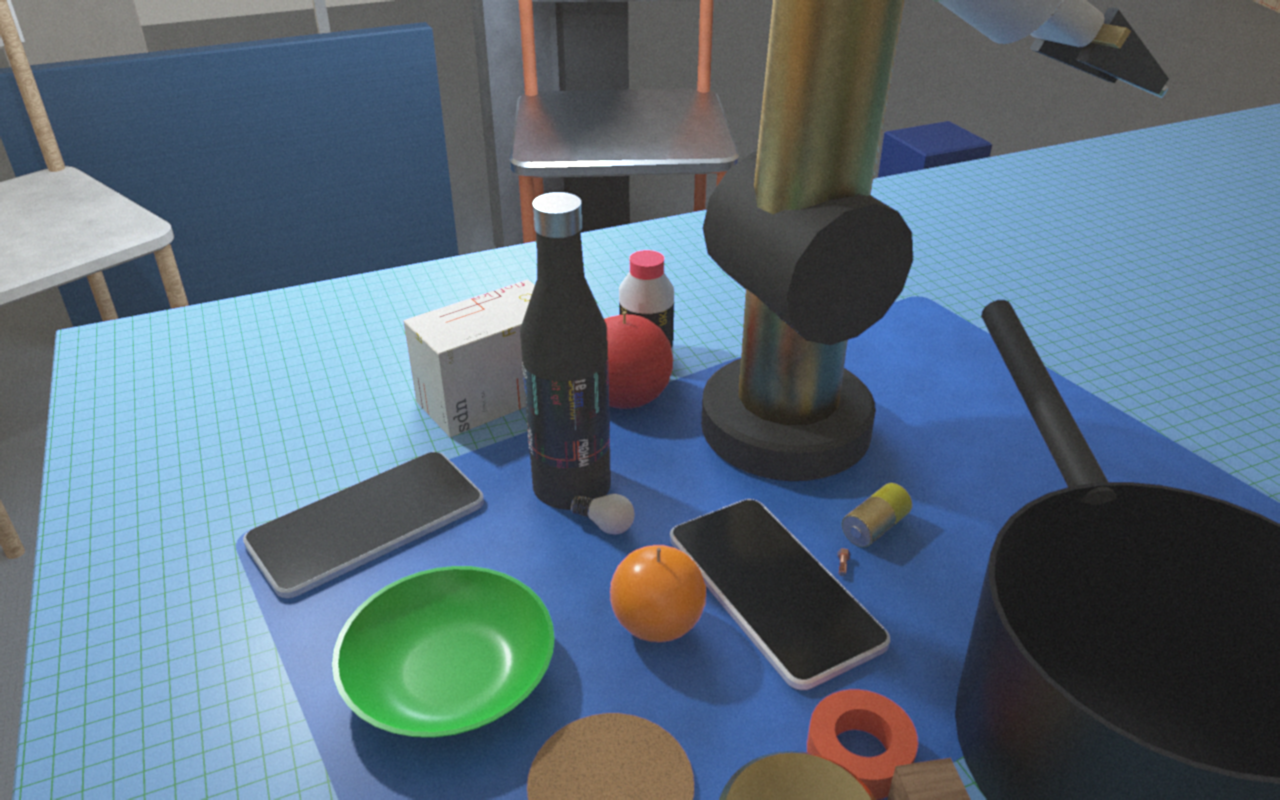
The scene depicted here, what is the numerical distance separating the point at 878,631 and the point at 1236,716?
0.681 ft

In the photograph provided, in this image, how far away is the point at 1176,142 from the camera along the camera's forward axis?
1.34 metres

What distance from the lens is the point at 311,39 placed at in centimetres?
204.4

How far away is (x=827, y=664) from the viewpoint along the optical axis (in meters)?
0.61

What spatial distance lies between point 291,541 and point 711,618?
0.30 meters

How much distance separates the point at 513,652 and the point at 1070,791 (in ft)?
1.05

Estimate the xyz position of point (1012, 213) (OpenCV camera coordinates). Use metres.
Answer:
(0.430, -0.215, 1.161)

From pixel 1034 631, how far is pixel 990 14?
1.387ft

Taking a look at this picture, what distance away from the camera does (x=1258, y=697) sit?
1.965 feet

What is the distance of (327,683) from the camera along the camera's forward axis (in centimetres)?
61.4

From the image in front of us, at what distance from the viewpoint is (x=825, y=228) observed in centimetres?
64.9

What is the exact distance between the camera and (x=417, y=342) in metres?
0.80

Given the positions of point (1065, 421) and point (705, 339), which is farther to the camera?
point (705, 339)

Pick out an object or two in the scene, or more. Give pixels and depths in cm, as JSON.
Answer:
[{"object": "bulb", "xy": [606, 512], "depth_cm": 70.5}]

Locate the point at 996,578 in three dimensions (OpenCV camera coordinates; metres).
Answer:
(0.206, 0.103, 0.581)

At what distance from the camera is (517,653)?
0.62m

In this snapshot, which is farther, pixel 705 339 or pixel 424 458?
pixel 705 339

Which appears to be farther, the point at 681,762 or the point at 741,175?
the point at 741,175
